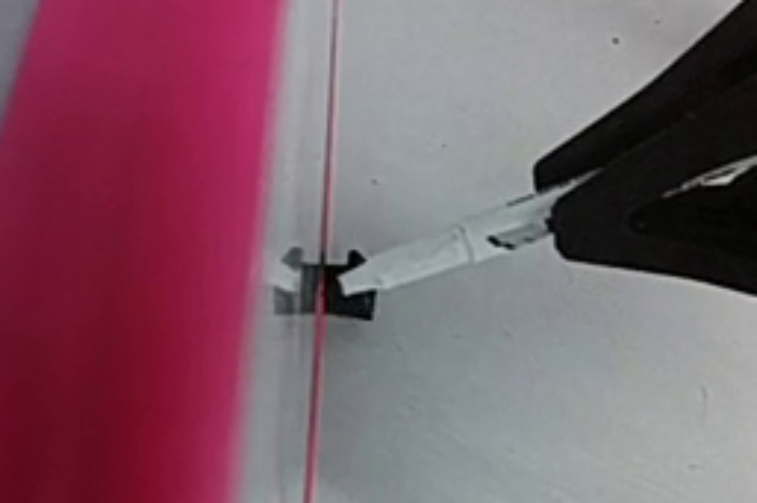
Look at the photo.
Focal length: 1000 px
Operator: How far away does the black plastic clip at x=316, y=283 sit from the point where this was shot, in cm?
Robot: 36.3 cm.
